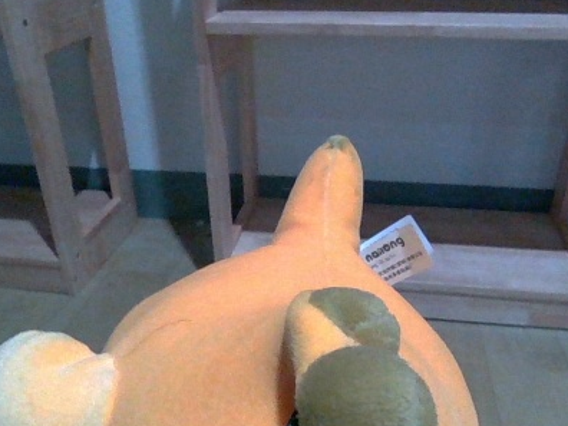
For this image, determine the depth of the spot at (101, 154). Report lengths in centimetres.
130.4
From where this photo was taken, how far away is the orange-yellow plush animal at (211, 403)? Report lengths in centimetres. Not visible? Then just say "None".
11.4
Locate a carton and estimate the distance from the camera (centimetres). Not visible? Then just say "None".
None
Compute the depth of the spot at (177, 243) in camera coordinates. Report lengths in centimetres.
121.5
